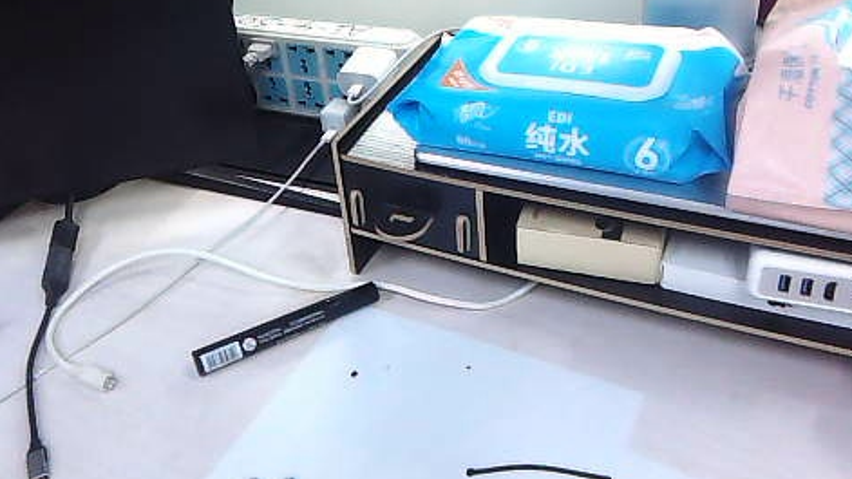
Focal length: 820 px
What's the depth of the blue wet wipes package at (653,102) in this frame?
47.7 cm
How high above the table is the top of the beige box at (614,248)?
7.7 cm
